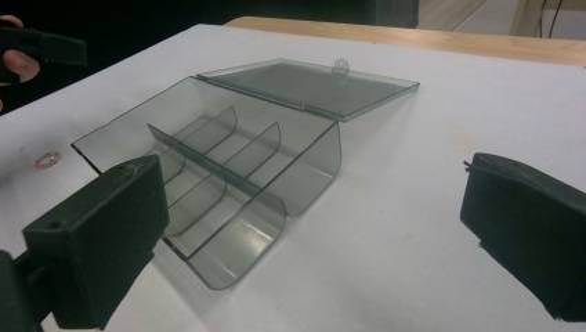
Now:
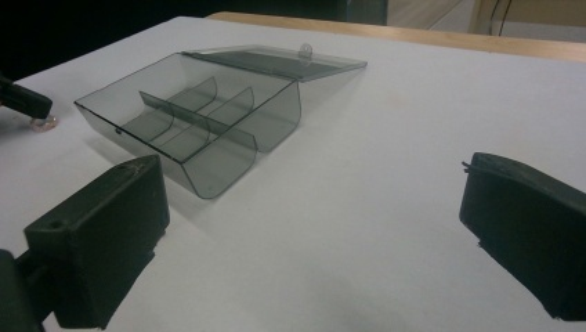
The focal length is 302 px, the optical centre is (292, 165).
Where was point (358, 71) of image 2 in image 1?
[409, 95]
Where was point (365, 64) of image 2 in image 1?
[417, 86]
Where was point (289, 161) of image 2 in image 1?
[329, 228]
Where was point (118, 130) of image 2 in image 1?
hidden
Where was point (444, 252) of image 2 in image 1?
out of view
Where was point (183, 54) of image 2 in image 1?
[198, 78]
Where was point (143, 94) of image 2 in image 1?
[152, 128]
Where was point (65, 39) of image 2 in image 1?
[86, 51]
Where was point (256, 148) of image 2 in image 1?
[285, 214]
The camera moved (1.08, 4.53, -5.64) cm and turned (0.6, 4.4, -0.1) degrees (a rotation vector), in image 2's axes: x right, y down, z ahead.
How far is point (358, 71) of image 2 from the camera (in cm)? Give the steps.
In image 1: (409, 95)
Lens distortion: small
With the camera's turn undone = (409, 95) rotated by (-0.6, -4.4, 0.1) degrees = (383, 100)
Shift in y = 100 - 71 = 29 px
Pixels from centre = 100 - 165 = -65 px
Depth = (focal length × move down - pixels from centre × move ahead) / shift = (302 × 4.53 - (-65) × (-5.64)) / 29 = (1368.06 - 366.6) / 29 = 1001.46 / 29 = 34.5 cm
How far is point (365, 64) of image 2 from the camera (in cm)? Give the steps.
In image 1: (417, 86)
Lens distortion: small
With the camera's turn undone = (417, 86) rotated by (-0.6, -4.4, 0.1) degrees = (390, 92)
Shift in y = 92 - 64 = 28 px
Pixels from centre = 92 - 165 = -73 px
Depth = (focal length × move down - pixels from centre × move ahead) / shift = (302 × 4.53 - (-73) × (-5.64)) / 28 = (1368.06 - 411.72) / 28 = 956.34 / 28 = 34.2 cm
